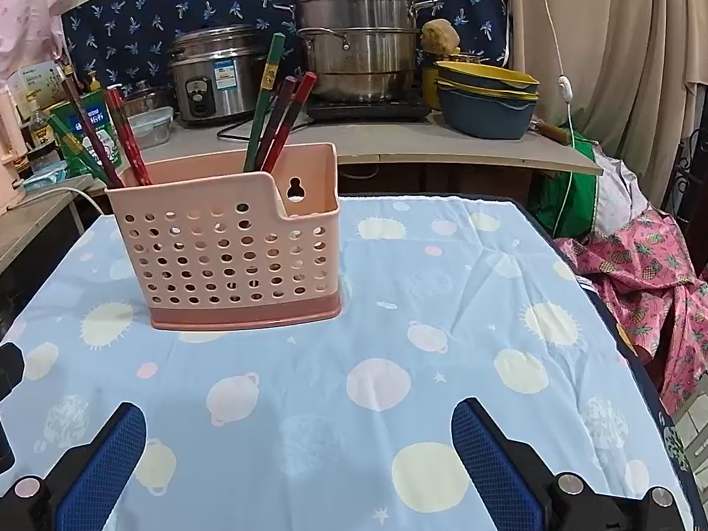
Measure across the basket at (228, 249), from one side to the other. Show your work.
True size ≈ 15.9 cm
Edge pixels: (219, 152), (236, 328)
Size in pixels = √((236 - 219)² + (328 - 152)²) = 177 px
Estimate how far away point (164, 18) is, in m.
0.89
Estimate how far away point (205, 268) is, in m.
0.31
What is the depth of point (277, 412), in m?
0.27
